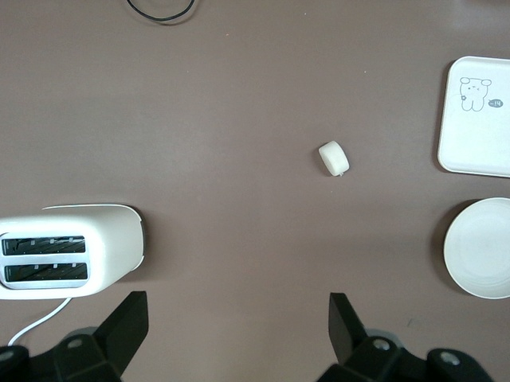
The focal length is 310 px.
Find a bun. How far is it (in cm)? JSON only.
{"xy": [334, 157], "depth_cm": 56.5}
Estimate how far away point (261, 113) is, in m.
0.604
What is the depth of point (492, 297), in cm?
59.4
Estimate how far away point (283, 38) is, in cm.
59.5
